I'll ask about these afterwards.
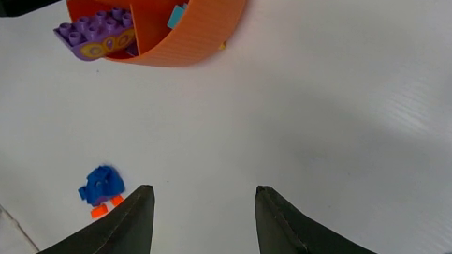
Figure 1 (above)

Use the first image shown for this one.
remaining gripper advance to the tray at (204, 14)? approximately 168 mm
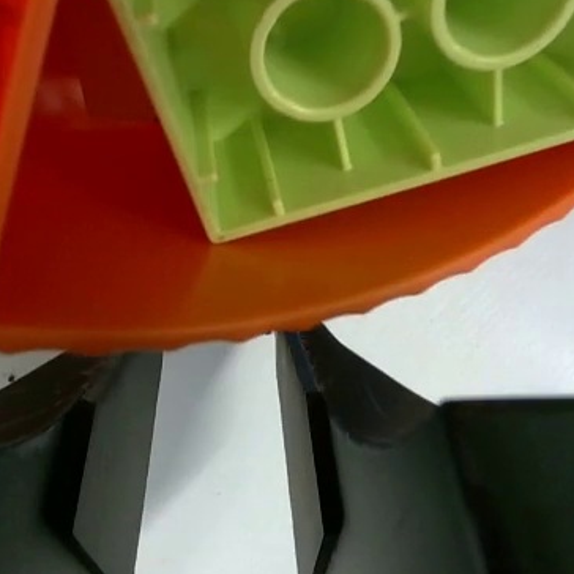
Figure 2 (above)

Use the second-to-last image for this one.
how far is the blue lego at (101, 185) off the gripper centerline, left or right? left by 124 mm
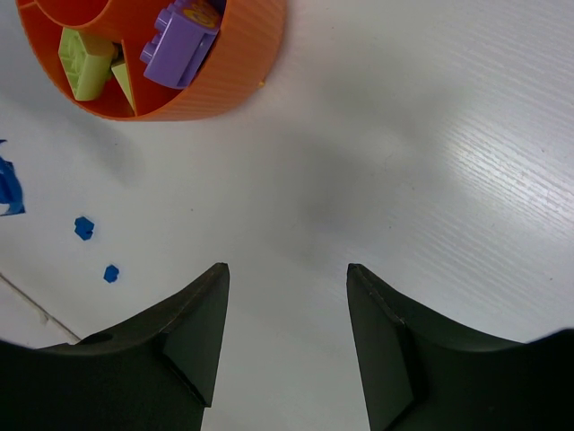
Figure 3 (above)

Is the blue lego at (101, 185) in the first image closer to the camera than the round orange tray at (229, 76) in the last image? no
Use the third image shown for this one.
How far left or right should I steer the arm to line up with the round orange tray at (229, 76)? left by 33 mm
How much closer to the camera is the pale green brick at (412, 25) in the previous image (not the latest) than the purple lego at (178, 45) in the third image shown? 94 mm
